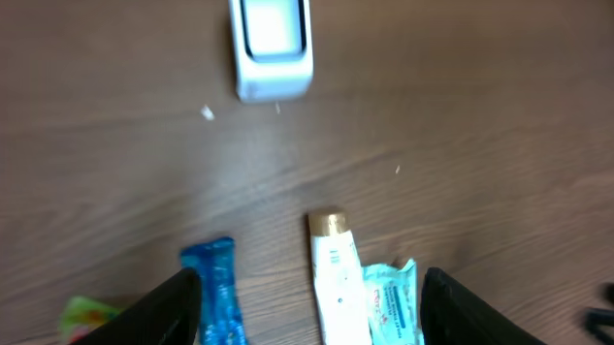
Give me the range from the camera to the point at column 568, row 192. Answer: 56.9 centimeters
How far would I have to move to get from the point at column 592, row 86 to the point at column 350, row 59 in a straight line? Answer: 52.8 centimeters
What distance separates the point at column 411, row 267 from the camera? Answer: 41.9 centimeters
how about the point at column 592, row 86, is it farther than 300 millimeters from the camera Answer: yes
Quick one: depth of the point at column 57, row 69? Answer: 34.7 centimeters
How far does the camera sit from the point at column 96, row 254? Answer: 33.9 centimeters
